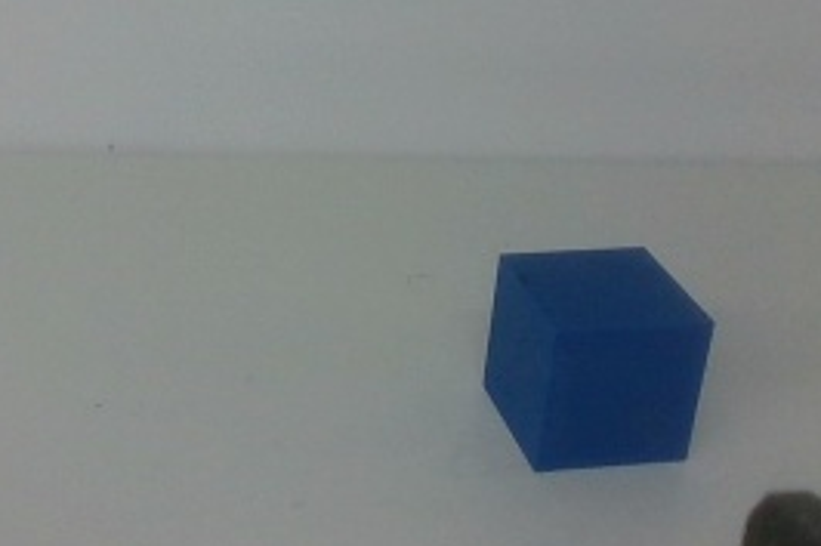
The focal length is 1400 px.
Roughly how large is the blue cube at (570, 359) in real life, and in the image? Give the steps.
True size ≈ 7.4 cm
Opposite edges: (486, 359), (705, 359)
Apparent size = 705 − 486 = 219 px
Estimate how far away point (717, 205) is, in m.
0.637
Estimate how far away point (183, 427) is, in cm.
46.4
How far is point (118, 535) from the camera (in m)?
0.412
